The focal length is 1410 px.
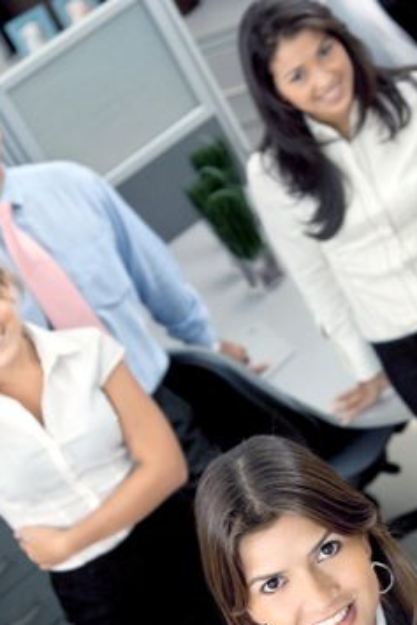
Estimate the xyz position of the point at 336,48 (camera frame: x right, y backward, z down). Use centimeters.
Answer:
(20, -219, -41)

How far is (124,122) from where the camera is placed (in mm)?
3736

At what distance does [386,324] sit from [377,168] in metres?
0.26

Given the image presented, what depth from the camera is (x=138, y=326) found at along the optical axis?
110 inches

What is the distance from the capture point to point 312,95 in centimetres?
219

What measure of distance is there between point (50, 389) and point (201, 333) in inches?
28.5

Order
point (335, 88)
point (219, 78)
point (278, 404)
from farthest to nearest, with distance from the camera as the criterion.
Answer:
point (219, 78)
point (278, 404)
point (335, 88)

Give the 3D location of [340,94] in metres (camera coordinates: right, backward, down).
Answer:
(0.20, -2.19, -0.34)

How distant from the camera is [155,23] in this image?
3.78 meters

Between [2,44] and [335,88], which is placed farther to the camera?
[2,44]

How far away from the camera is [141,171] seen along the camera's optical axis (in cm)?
377

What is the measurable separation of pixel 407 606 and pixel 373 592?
45 mm

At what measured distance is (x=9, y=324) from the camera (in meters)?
2.27

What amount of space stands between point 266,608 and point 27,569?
6.30 ft

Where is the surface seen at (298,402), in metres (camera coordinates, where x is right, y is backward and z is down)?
(0.17, -2.75, 0.17)

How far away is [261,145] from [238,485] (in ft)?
3.29

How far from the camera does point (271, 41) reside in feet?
7.08

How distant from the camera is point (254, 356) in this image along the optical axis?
3.11 m

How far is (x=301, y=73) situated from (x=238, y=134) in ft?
5.57

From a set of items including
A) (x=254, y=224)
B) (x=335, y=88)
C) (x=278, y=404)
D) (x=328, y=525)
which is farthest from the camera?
(x=254, y=224)

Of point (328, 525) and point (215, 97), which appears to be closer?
point (328, 525)

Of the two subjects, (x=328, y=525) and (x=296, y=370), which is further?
(x=296, y=370)

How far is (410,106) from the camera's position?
2256 mm
